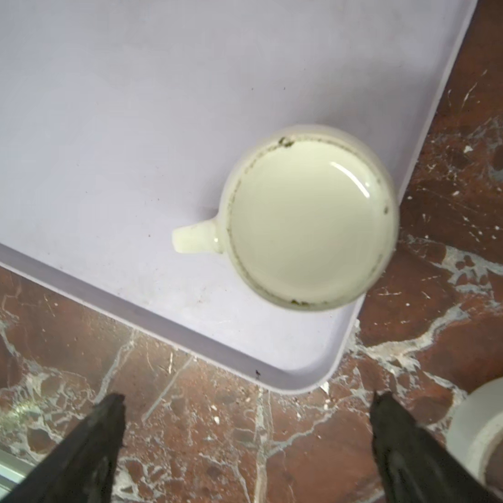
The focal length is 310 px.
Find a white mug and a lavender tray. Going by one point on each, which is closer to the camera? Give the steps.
White mug: at (311, 221), depth ~ 9.9 cm
Lavender tray: at (55, 97), depth ~ 22.5 cm
Compare the depths: 9.9 < 22.5
Closer: white mug
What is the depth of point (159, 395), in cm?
22.8
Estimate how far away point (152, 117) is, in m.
0.21
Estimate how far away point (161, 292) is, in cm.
22.0
